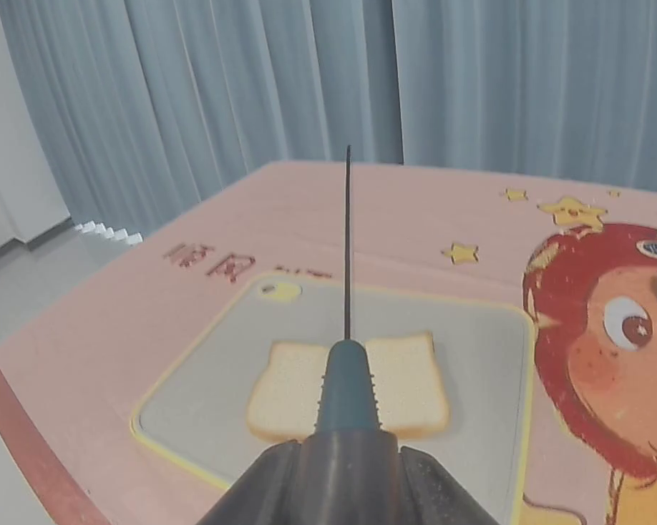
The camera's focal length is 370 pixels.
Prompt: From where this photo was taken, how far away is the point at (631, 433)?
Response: It's about 6.6 in away.

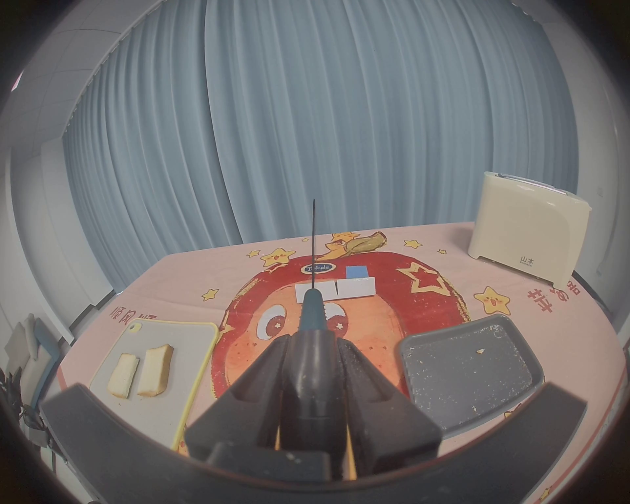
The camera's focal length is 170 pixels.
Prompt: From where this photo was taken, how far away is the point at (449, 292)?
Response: It's about 8.3 in away.

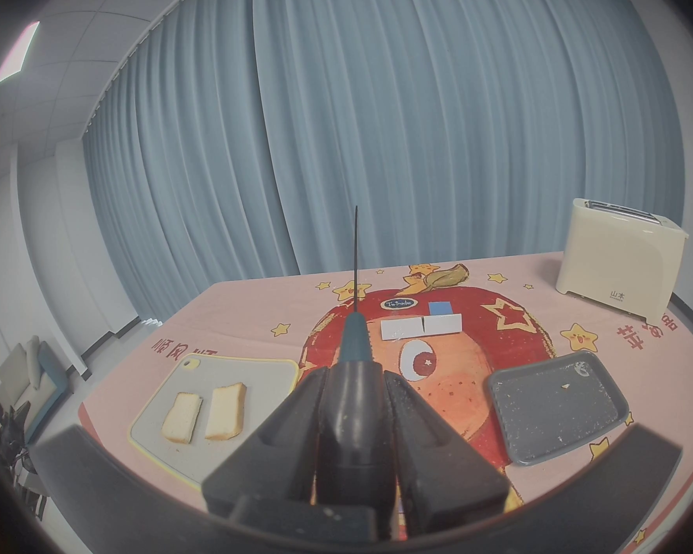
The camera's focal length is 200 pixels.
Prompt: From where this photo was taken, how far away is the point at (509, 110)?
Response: It's about 22.0 in away.

